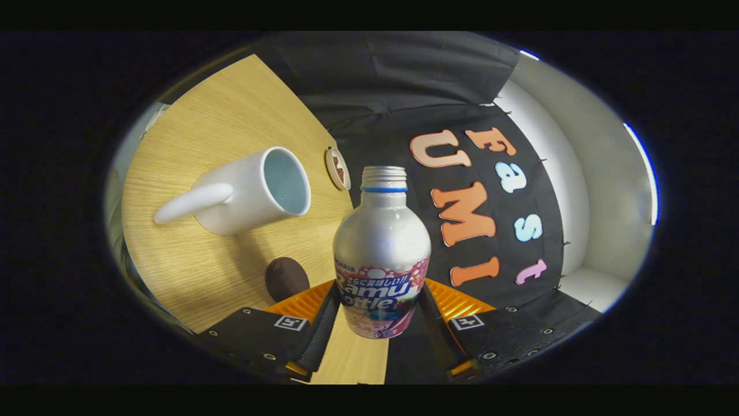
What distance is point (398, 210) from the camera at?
approximately 0.111 m
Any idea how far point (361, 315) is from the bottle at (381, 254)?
approximately 0.065 m
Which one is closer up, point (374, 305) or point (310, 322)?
point (310, 322)
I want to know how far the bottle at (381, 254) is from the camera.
approximately 0.100 m
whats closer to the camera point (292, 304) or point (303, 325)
point (303, 325)
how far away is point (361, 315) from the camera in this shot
approximately 0.117 m
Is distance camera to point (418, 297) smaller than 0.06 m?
no
